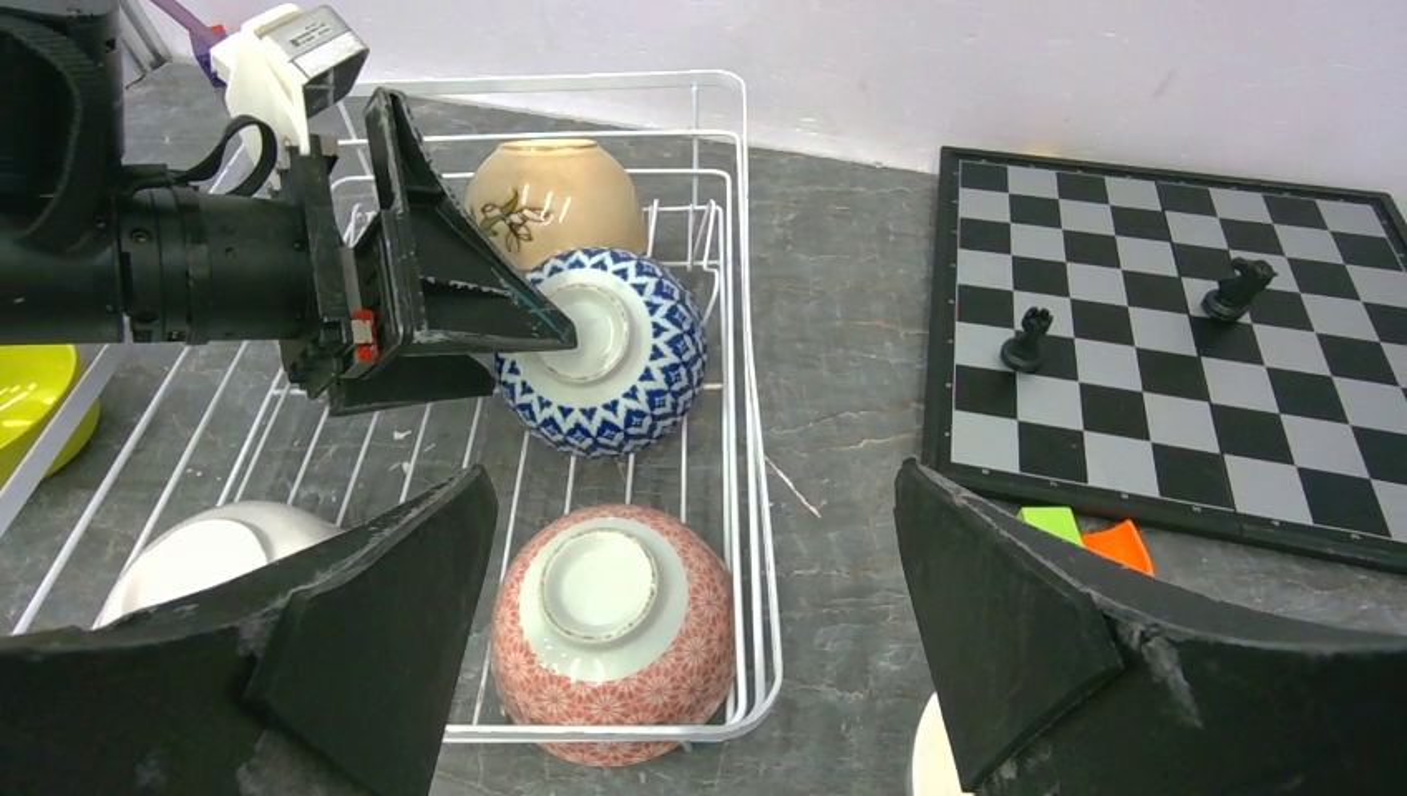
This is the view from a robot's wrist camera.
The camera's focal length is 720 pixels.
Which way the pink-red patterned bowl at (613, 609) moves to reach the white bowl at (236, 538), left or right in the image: left.
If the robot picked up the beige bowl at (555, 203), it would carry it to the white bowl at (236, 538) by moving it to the left in the frame.
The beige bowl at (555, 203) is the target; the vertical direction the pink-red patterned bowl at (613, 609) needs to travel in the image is up.
